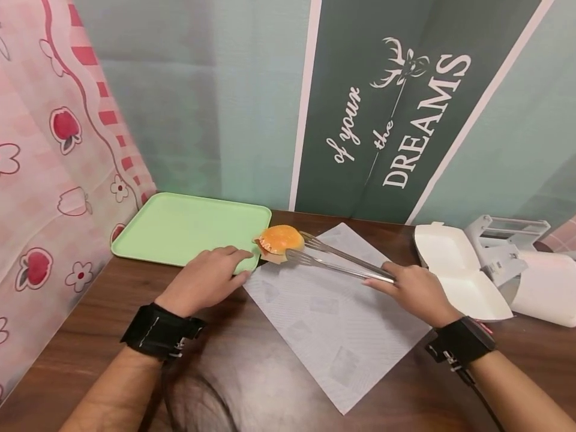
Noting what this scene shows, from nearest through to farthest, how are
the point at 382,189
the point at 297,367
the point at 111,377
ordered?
the point at 111,377, the point at 297,367, the point at 382,189

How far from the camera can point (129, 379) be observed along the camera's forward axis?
0.319 metres

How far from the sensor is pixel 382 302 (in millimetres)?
538

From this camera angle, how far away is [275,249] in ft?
1.744

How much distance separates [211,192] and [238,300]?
31.1 cm

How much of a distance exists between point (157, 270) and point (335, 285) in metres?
0.363

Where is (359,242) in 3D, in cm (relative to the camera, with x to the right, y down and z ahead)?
(16.5, 6.8, 63.9)

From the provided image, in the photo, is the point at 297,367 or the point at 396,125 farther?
the point at 396,125

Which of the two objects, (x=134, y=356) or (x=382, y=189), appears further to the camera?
(x=382, y=189)

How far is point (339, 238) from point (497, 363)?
0.374 meters

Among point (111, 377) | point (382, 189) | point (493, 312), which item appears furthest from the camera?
point (382, 189)

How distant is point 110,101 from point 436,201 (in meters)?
0.706

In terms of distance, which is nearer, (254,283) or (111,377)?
(111,377)

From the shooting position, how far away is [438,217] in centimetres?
66.1

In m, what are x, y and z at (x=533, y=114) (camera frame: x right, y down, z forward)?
(0.435, -0.199, 0.490)

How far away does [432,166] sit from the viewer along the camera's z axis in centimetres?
58.0

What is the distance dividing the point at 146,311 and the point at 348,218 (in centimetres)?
50.5

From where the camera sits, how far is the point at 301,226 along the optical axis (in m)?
0.696

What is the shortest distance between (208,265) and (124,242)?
11.55 inches

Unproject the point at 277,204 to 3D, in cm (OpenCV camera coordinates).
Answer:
(-2.7, -3.1, 70.0)

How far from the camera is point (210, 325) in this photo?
0.483 m

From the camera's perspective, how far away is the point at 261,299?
1.711ft

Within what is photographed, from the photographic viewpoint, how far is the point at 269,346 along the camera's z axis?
46.0cm
